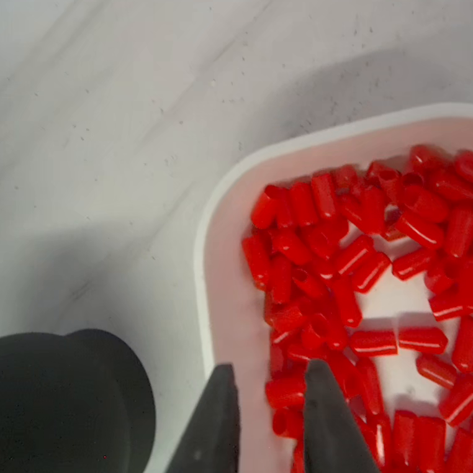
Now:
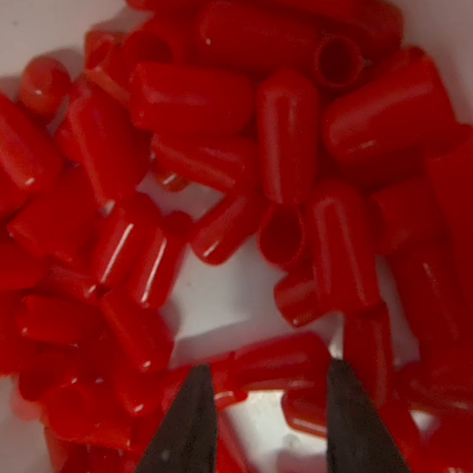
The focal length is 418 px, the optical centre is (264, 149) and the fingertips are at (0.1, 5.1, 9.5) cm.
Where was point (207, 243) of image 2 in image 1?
[403, 267]
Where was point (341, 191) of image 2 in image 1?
out of view
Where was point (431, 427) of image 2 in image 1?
out of view
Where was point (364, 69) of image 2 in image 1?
out of view
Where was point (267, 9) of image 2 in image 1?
[462, 180]
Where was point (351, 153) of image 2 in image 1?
out of view
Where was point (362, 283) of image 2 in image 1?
out of view
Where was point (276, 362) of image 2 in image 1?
[419, 336]
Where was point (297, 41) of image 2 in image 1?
[472, 196]
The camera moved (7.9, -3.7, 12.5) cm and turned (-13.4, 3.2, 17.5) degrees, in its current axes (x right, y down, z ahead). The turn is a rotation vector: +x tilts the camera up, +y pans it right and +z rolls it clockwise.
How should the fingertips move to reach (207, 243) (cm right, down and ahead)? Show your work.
Same point in image 1: (403, 267)
Lens distortion: small
Without the rotation = (403, 267) rotated by (13.4, -3.2, -17.5) degrees = (388, 125)
Disparity in x = 388 − 207 = 181 px
Pixels from centre = 388 − 264 = 124 px
Depth = (focal length × move right − pixels from centre × move ahead) ÷ disparity = (418 × 7.9 − 124 × 12.5) ÷ 181 = (3302.2 − 1550) ÷ 181 = 1752.2 ÷ 181 = 9.7 cm
Right of the camera ≈ -1.3 cm
Down from the camera ≈ 2.0 cm
From the fingertips = (right, down, depth) − fingertips = (-1.3, 2.0, 9.7) − (0.1, 5.1, 9.5) = (-1.4, -3.1, 0.2) cm
Between the fingers? no
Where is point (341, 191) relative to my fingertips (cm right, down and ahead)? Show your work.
Same point in image 1: out of view, so can't triangulate
Depth by eye ≈ 8.6 cm
Right of the camera = (x − centre x) × depth ÷ focal length = (341 − 264) × 8.6 ÷ 418 = 1.6 cm
Down from the camera = (y − centre y) × depth ÷ focal length = (191 − 149) × 8.6 ÷ 418 = 0.9 cm
From the fingertips = (right, down, depth) − fingertips = (1.6, 0.9, 8.6) − (0.1, 5.1, 9.5) = (1.5, -4.2, -0.9) cm
Between the fingers? no
